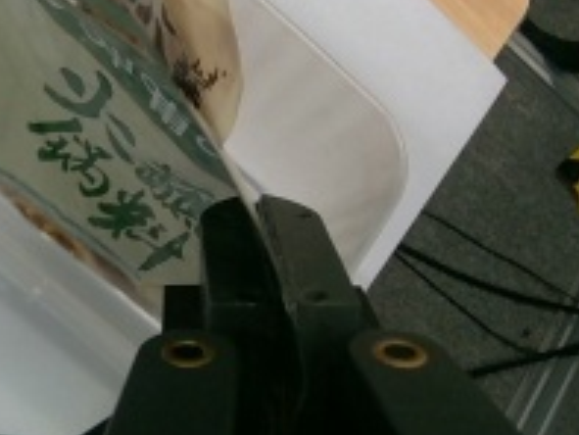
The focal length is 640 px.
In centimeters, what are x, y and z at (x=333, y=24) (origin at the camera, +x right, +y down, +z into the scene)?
(2.2, -10.1, 33.8)

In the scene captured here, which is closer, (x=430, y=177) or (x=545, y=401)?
(x=430, y=177)

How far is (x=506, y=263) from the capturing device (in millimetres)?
1161

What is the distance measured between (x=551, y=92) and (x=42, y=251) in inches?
47.20

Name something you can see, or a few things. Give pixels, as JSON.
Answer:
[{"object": "pouch", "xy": [83, 121]}]

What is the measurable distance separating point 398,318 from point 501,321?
0.193 meters

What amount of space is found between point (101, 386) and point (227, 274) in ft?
0.627

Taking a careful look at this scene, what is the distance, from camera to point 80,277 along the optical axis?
0.849 ft

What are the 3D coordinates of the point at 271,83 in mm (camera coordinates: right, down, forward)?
(-7, -51, 242)

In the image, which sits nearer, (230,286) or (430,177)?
(230,286)

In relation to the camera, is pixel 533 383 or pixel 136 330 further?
pixel 533 383

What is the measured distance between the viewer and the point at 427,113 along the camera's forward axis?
0.350 metres

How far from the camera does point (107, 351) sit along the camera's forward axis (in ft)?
0.851

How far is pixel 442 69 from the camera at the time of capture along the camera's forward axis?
360mm

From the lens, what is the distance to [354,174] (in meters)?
0.248

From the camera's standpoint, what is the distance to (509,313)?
1141mm

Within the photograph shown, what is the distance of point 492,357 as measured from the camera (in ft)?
3.638

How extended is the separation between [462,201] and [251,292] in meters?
1.105
